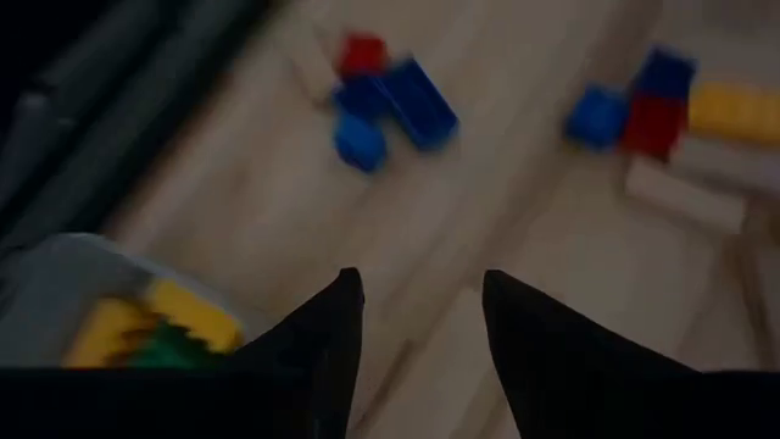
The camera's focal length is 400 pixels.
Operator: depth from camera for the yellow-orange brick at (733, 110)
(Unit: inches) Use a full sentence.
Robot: The estimated depth of the yellow-orange brick at (733, 110) from the camera is 10.3 inches.
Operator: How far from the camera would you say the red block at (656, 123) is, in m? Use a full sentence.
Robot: In camera coordinates, the red block at (656, 123) has a depth of 0.261 meters.
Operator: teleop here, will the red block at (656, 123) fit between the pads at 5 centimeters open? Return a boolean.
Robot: True
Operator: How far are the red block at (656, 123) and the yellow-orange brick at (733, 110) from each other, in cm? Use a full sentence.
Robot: The direct distance between the red block at (656, 123) and the yellow-orange brick at (733, 110) works out to 5.3 centimeters.
